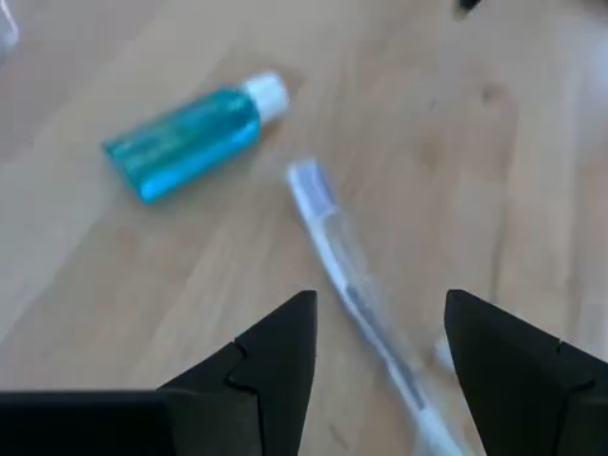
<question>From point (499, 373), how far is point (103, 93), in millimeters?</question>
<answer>215 mm</answer>
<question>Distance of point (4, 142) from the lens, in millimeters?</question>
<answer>191 mm</answer>
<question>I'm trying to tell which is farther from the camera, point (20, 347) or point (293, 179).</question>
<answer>point (293, 179)</answer>
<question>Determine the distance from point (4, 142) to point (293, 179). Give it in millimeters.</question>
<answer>127 mm</answer>
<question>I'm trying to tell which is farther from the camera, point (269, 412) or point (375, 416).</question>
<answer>point (375, 416)</answer>
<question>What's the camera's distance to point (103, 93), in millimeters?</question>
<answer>212 mm</answer>
